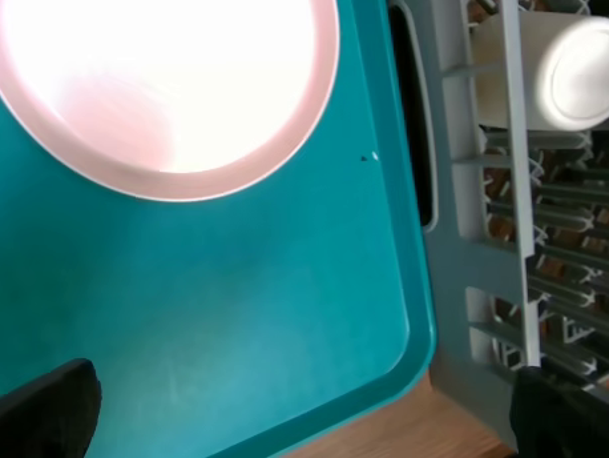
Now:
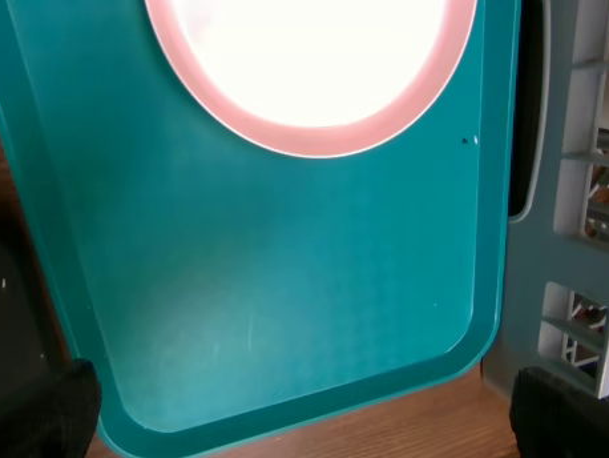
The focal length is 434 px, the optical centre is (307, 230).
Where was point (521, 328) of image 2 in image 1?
[455, 336]
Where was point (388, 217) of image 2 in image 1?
[299, 246]
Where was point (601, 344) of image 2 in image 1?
[521, 343]
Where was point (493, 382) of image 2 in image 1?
[445, 394]
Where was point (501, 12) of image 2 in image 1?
[373, 31]
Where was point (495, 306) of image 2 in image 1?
[428, 318]
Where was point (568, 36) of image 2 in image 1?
[432, 46]
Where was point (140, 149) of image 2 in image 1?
[20, 217]
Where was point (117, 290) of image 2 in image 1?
[20, 363]
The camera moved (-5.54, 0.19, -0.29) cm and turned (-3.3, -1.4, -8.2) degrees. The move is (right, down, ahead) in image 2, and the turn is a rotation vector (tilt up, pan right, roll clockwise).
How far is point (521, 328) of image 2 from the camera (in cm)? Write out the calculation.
In image 1: (455, 336)
Lens distortion: small
Corrected for the turn = (455, 336) rotated by (3.3, 1.4, 8.2) degrees = (450, 331)
Disparity in x = 450 − 521 = -71 px
Pixels from centre = 450 − 307 = 143 px
Depth = (focal length × move right − pixels from centre × move ahead) ÷ disparity = (434 × (-5.54) − 143 × (-0.29)) ÷ (-71) = (-2404.36 − (-41.47)) ÷ (-71) = -2362.89 ÷ (-71) = 33.3 cm
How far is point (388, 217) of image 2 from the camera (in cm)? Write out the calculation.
In image 1: (299, 246)
Lens distortion: small
Corrected for the turn = (299, 246) rotated by (3.3, 1.4, 8.2) degrees = (309, 221)
Disparity in x = 309 − 388 = -79 px
Pixels from centre = 309 − 307 = 2 px
Depth = (focal length × move right − pixels from centre × move ahead) ÷ disparity = (434 × (-5.54) − 2 × (-0.29)) ÷ (-79) = (-2404.36 − (-0.58)) ÷ (-79) = -2403.78 ÷ (-79) = 30.4 cm
